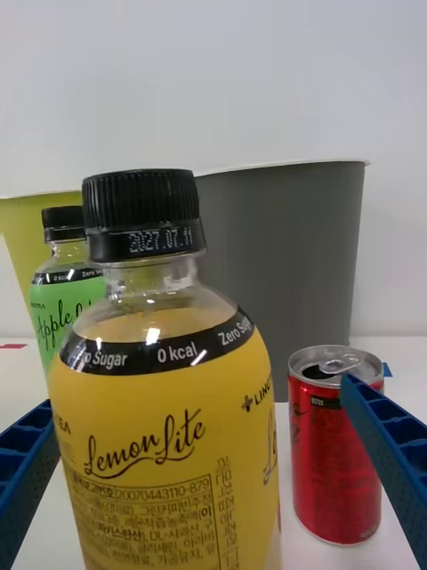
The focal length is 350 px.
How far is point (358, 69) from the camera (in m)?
0.419
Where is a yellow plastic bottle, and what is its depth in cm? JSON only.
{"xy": [169, 428], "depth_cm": 7.5}
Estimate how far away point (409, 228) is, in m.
0.457
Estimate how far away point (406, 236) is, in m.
0.460
